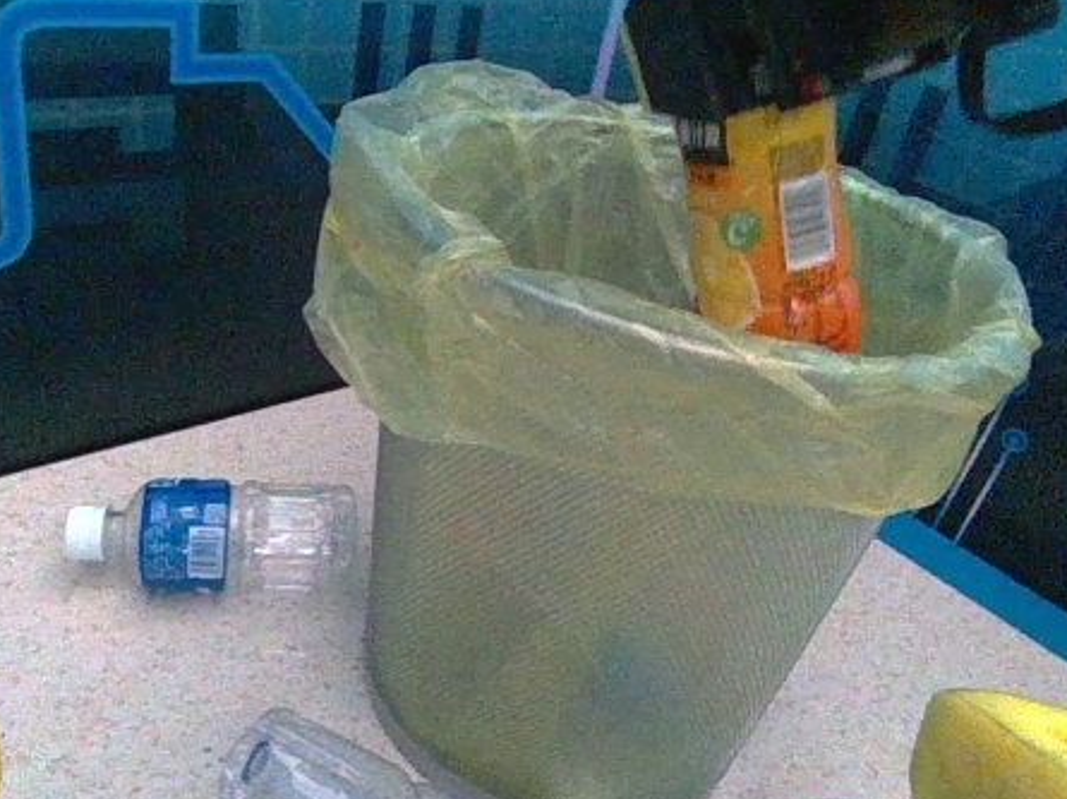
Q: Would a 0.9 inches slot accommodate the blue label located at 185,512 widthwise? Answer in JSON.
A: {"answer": false}
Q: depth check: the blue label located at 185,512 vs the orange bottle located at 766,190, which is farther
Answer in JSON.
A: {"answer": "blue label"}
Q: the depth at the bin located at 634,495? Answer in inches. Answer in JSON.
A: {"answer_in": 12.6}
